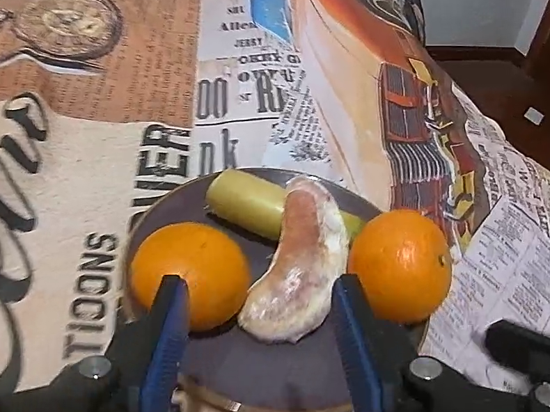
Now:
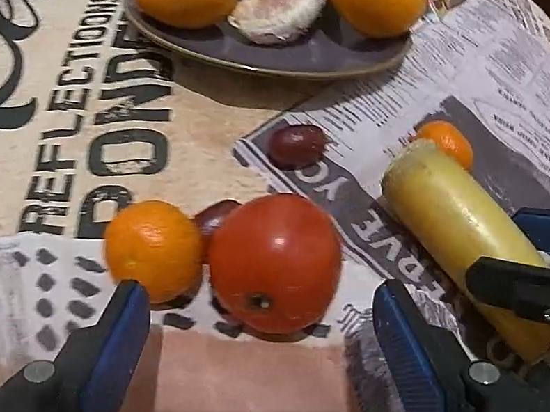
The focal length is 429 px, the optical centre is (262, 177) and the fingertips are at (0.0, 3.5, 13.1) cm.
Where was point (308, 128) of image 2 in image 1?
out of view
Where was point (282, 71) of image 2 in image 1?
[293, 407]
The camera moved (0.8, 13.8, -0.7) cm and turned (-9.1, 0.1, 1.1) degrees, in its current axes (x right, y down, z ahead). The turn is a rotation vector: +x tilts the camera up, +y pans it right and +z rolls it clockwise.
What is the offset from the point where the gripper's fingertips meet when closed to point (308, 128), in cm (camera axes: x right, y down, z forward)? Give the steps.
Match in image 1: out of view, so can't triangulate
Depth by eye ~ 20.5 cm
Right of the camera = (x - centre x) * depth / focal length = (308 - 262) * 20.5 / 429 = 2.2 cm
Down from the camera = (y - centre y) * depth / focal length = (128 - 177) * 20.5 / 429 = -2.3 cm
Offset = (right, down, depth) - fingertips = (2.2, -2.3, 20.5) - (0.0, 3.5, 13.1) = (2.2, -5.8, 7.4) cm
Between the fingers? no
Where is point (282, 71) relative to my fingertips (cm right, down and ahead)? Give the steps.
Match in image 1: (293, 407)
Lens distortion: too large to triangulate
Depth by eye ~ 21.0 cm
Right of the camera = (x - centre x) * depth / focal length = (282 - 262) * 21.0 / 429 = 1.0 cm
Down from the camera = (y - centre y) * depth / focal length = (71 - 177) * 21.0 / 429 = -5.2 cm
Offset = (right, down, depth) - fingertips = (1.0, -5.2, 21.0) - (0.0, 3.5, 13.1) = (1.0, -8.7, 7.9) cm
Between the fingers? no
